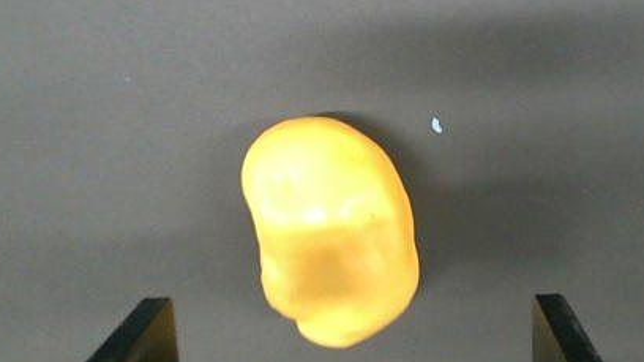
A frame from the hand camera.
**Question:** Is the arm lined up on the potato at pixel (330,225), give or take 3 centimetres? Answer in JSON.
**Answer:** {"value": true}

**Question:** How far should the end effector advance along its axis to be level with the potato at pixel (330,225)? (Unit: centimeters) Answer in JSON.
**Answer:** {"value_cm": 5.7}

